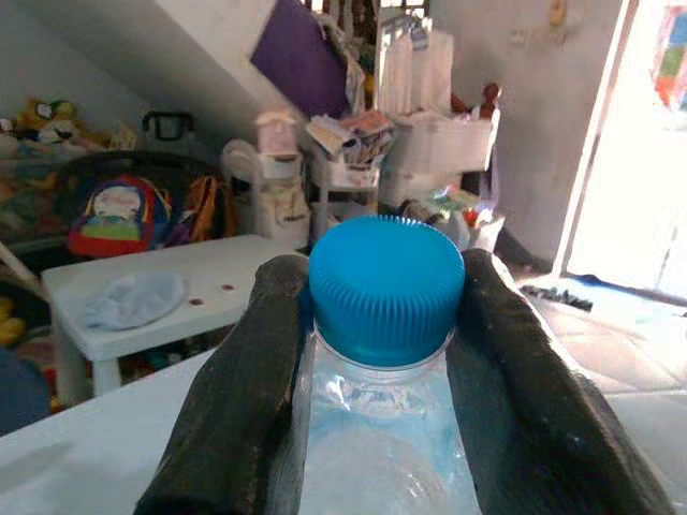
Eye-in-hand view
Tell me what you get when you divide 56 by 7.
Dividing 56 by 7 gives 8.
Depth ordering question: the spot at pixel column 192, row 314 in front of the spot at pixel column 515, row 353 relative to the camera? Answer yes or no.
no
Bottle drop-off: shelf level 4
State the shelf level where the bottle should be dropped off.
Shelf level 4
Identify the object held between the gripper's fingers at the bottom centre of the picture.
It is a clear plastic bottle with a screw-on lid.
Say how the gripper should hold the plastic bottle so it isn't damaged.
Gently, without crushing it
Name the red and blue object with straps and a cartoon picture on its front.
A child's backpack
